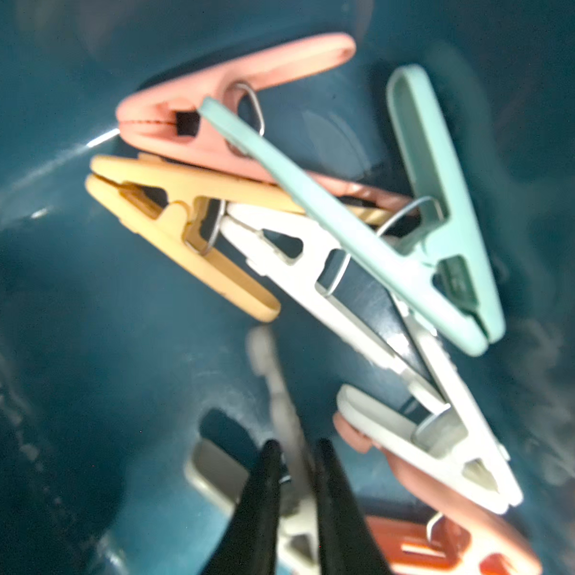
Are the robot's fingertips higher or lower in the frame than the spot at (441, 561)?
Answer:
Higher
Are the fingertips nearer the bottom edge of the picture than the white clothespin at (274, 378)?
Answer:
Yes
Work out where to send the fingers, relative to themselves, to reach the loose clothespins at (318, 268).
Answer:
Right: 0.2 in, then up: 2.1 in, then forward: 0.5 in
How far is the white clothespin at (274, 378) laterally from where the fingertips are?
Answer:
Left: 0.3 in
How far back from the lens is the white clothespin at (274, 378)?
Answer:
About 3.9 in
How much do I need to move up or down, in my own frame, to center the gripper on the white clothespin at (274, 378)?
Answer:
Up: 0.7 in
